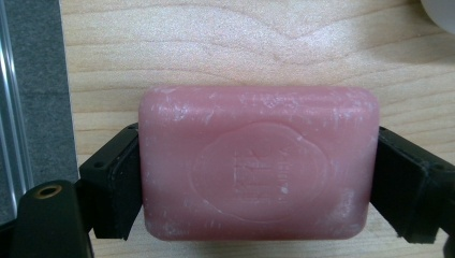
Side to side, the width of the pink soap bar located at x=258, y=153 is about 2 inches.
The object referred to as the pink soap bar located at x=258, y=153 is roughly 3 inches long.
